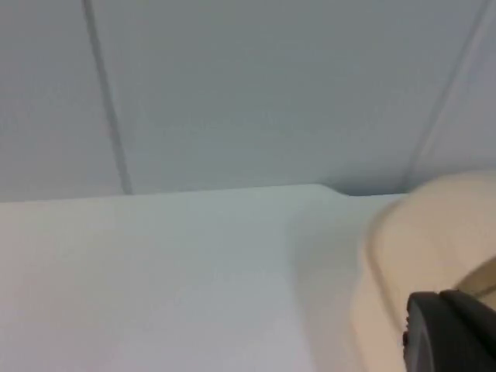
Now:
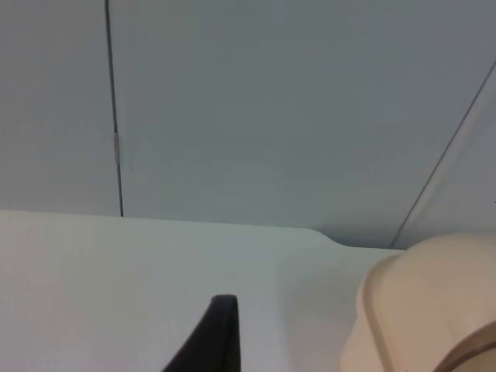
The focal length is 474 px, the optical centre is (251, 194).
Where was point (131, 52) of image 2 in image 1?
[107, 28]
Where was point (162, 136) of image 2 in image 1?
[153, 109]
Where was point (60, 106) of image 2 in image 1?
[48, 92]
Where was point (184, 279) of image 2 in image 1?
[195, 247]
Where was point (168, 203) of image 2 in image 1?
[170, 174]
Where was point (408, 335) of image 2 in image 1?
[412, 278]
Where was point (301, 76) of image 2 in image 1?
[283, 29]
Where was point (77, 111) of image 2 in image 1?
[65, 95]
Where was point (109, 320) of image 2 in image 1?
[127, 294]
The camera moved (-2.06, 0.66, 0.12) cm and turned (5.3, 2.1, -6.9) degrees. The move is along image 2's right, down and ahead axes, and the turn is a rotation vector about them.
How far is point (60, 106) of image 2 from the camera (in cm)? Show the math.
Match in image 1: (48, 92)
Lens distortion: small
With the camera's turn undone = (48, 92) rotated by (-5.3, -2.1, 6.9) degrees = (42, 111)
Disparity in x = 42 - 60 = -18 px
Pixels from centre = 42 - 251 = -209 px
Depth = (focal length * move right - pixels from centre * move ahead) / disparity = (474 * (-2.06) - (-209) * 0.12) / (-18) = (-976.44 - (-25.08)) / (-18) = -951.36 / (-18) = 52.9 cm
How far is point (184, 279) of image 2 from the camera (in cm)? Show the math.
Match in image 1: (195, 247)
Lens distortion: small
With the camera's turn undone = (195, 247) rotated by (-5.3, -2.1, 6.9) degrees = (168, 284)
Disparity in x = 168 - 184 = -16 px
Pixels from centre = 168 - 251 = -83 px
Depth = (focal length * move right - pixels from centre * move ahead) / disparity = (474 * (-2.06) - (-83) * 0.12) / (-16) = (-976.44 - (-9.96)) / (-16) = -966.48 / (-16) = 60.4 cm
